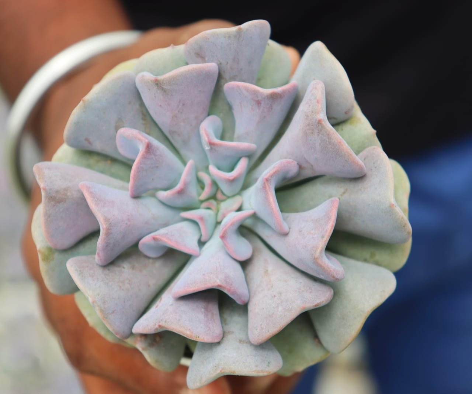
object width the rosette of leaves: 4 in.
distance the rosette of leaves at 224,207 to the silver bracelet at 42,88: 4 in.
